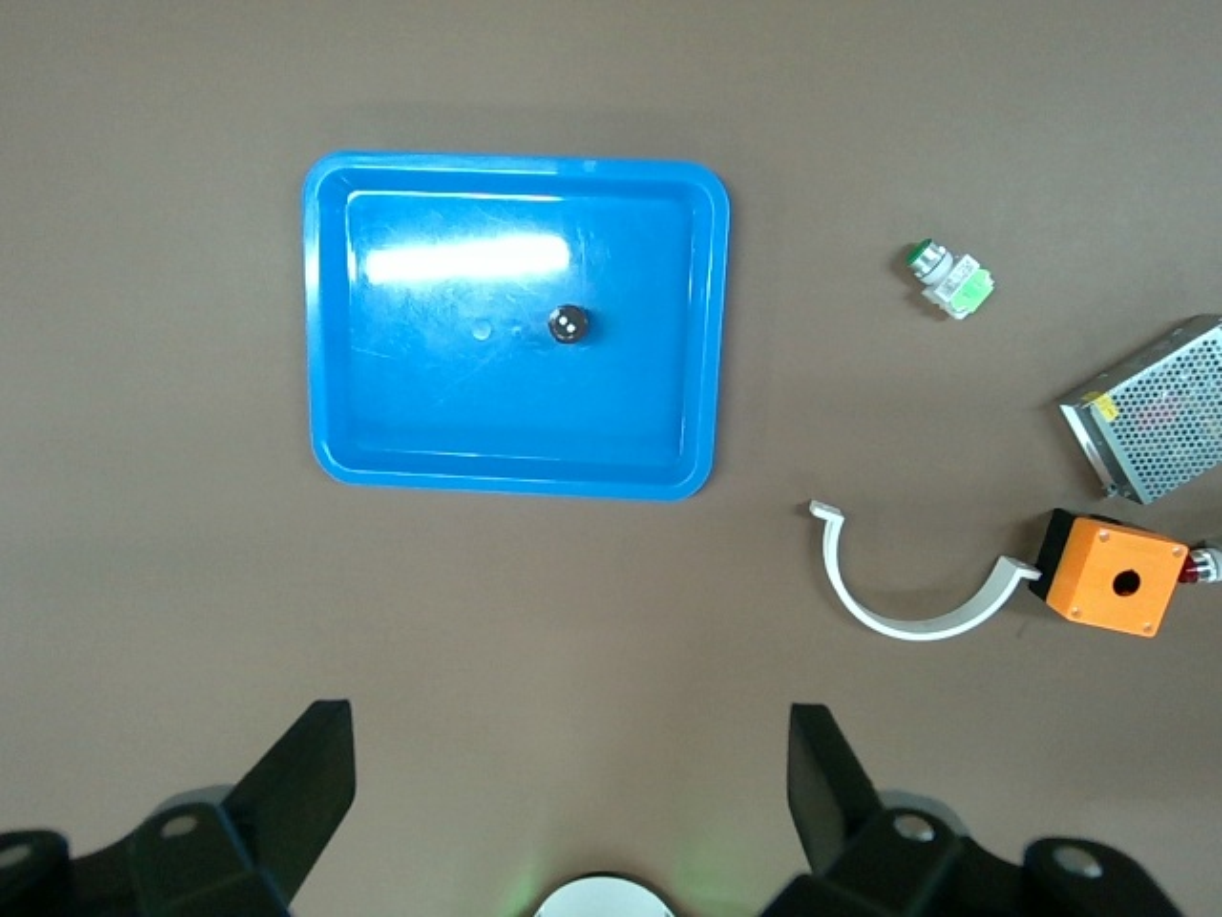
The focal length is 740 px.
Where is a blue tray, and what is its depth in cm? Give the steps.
Location: (443, 258)
Opposite edges: (308, 315), (720, 333)
Apparent size = sqrt((720 - 308)^2 + (333 - 315)^2) = 412 px
Physical size ≈ 33.0 cm
Depth = focal length * physical size / apparent size = 740 * 33.0 / 412 = 59.3 cm
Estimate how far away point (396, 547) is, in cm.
66.0
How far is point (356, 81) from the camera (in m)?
0.58
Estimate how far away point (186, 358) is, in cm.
63.4
